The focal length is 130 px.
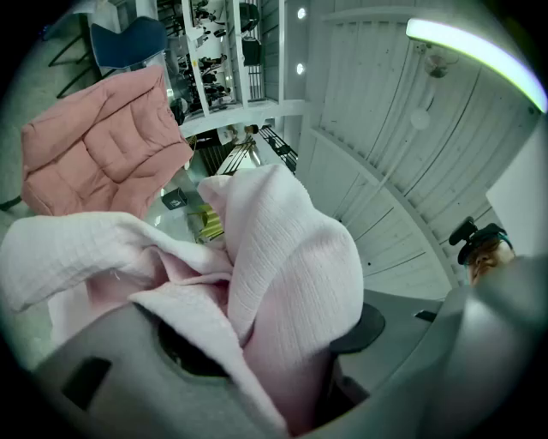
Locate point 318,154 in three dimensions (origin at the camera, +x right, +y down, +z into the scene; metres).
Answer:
(0.916, -1.255, 2.396)

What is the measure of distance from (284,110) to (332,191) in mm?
1702

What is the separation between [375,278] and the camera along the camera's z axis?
1.839 metres

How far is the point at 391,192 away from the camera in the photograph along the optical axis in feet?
3.721

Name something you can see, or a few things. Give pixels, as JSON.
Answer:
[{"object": "cloth", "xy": [282, 266]}, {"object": "padded seat", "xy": [93, 145]}]

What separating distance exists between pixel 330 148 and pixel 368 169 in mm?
916

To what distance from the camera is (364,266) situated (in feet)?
6.793

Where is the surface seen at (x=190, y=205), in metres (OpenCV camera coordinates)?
(-1.596, -0.215, 2.222)

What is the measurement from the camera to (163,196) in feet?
4.861

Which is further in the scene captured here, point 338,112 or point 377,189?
point 338,112

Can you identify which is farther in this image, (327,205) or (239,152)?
(239,152)

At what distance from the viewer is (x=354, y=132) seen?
1.462 m

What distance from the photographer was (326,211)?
2.834 meters

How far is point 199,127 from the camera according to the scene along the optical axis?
129.9 cm

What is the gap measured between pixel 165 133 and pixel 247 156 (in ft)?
17.746

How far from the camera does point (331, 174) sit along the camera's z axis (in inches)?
89.04

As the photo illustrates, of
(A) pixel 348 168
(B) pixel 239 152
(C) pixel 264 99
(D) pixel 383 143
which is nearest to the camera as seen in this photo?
(D) pixel 383 143

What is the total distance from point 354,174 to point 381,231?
0.953 meters
